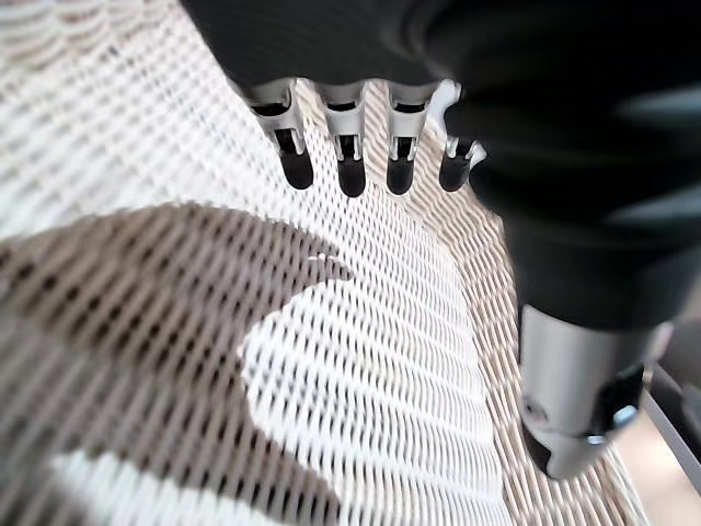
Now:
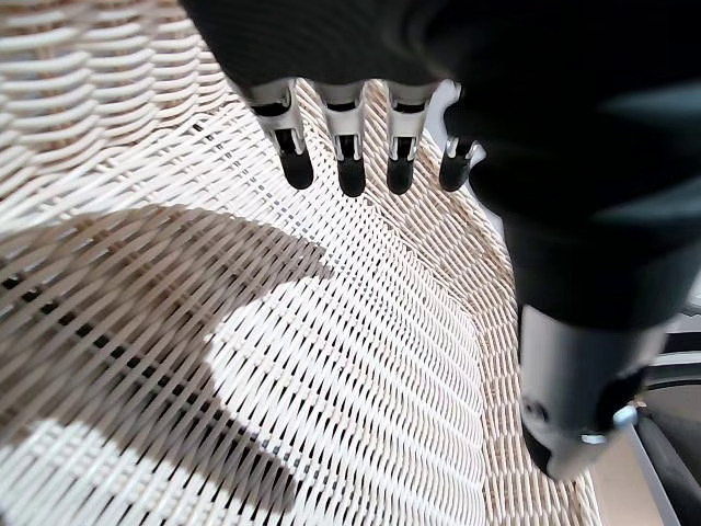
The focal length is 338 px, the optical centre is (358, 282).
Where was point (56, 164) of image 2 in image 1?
out of view
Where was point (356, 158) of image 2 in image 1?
on the gripper
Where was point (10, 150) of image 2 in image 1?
out of view
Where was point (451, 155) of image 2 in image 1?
on the gripper
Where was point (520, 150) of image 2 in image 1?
on the gripper
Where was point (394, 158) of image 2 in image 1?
on the gripper
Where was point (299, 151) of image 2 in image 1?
on the gripper
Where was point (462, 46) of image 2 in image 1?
on the gripper
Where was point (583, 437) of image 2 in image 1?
on the gripper
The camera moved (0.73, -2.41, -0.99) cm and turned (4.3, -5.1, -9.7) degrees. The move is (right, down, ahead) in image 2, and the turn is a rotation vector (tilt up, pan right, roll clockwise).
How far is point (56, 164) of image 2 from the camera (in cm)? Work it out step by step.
In image 1: out of view, so can't triangulate
Depth ≈ 11.4 cm
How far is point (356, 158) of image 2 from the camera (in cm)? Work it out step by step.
In image 1: it moves with the camera, so can't triangulate
Depth ≈ 12.9 cm
